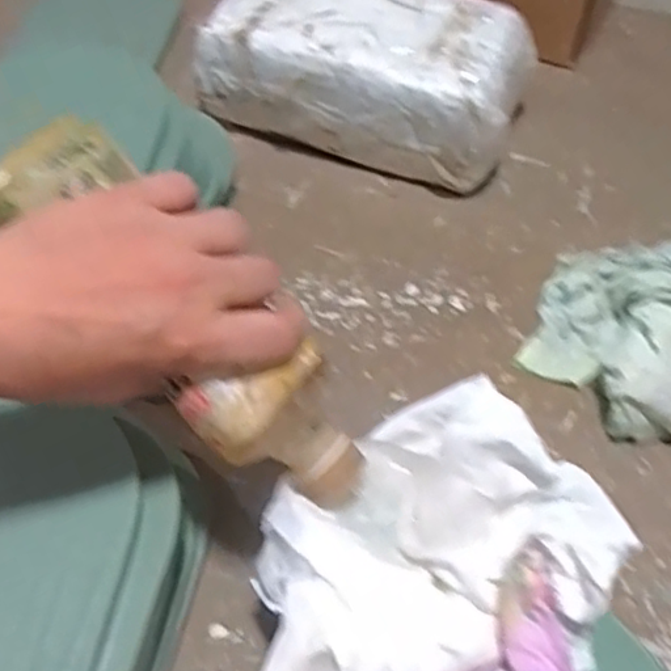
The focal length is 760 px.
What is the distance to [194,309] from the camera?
11.22 inches

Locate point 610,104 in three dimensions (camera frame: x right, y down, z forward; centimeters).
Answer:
(22.8, -19.2, 63.7)

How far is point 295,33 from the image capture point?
0.558m

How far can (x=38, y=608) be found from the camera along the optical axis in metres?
0.332

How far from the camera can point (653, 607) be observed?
41.9cm

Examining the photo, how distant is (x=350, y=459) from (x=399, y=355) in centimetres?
18.9

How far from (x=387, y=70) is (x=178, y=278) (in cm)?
31.1

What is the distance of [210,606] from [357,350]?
193 millimetres

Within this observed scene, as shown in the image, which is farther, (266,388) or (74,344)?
(266,388)

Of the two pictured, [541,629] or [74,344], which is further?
[541,629]

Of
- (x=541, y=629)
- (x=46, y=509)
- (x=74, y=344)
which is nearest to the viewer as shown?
(x=74, y=344)

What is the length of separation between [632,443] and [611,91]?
32.5cm

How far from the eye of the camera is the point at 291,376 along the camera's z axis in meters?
0.318

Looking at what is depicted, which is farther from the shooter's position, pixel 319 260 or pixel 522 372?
pixel 319 260

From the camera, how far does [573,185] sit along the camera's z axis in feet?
1.974

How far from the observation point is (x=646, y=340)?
454 millimetres

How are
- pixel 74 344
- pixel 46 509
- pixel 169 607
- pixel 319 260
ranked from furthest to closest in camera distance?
pixel 319 260 > pixel 169 607 > pixel 46 509 > pixel 74 344

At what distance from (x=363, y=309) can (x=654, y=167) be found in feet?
0.889

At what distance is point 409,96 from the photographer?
53.4 centimetres

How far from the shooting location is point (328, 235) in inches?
22.94

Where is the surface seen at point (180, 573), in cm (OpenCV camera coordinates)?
(-8.4, 12.9, 41.3)

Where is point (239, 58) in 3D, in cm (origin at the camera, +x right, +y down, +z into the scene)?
(-7.4, -21.1, 57.8)

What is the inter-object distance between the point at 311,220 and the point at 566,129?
22.5 centimetres
